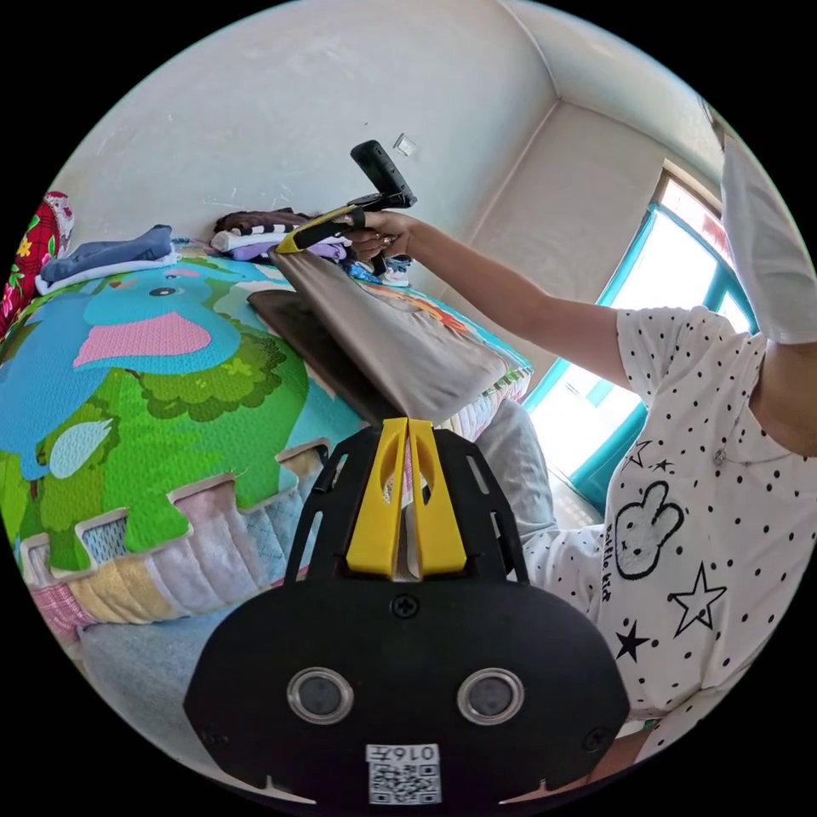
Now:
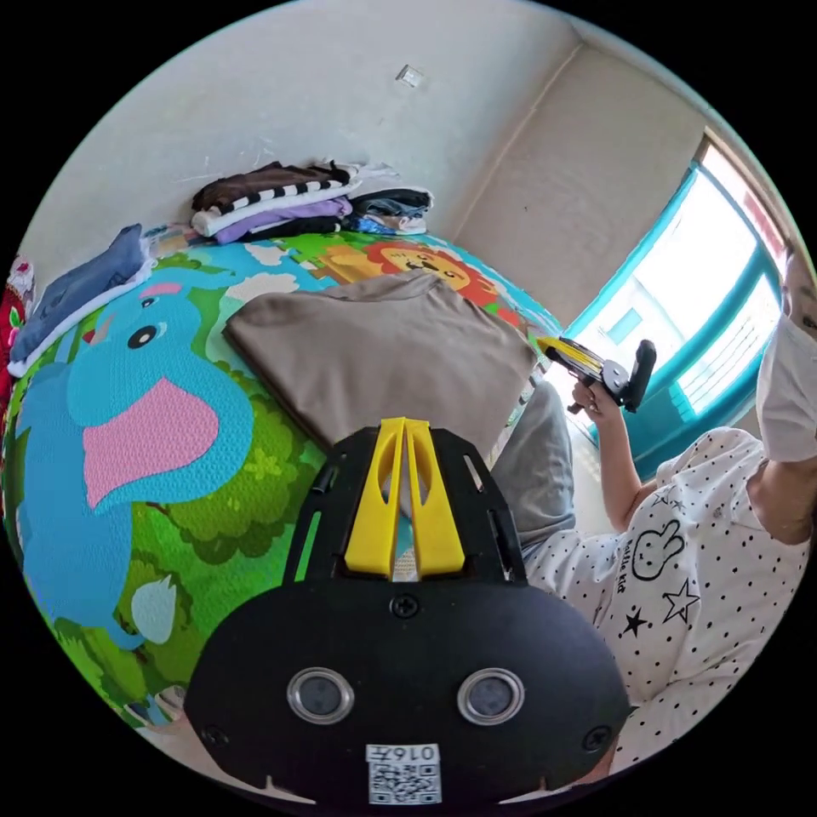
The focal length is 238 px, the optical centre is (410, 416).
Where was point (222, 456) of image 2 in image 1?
[205, 356]
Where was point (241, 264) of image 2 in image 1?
[251, 273]
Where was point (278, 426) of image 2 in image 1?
[258, 351]
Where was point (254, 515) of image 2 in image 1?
[214, 393]
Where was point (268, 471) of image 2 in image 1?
[239, 371]
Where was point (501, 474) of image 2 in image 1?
hidden
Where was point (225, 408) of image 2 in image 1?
[220, 334]
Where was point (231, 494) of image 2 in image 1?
[201, 377]
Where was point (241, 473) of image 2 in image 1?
[216, 368]
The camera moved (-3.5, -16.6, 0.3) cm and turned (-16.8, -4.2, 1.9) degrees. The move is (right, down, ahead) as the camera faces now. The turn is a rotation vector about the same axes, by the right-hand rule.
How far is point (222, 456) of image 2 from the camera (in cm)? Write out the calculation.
In image 1: (205, 356)
Lens distortion: too large to triangulate
Estimated depth ≈ 20.0 cm
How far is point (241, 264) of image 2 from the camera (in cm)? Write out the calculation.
In image 1: (251, 273)
Lens distortion: too large to triangulate
Estimated depth ≈ 39.6 cm
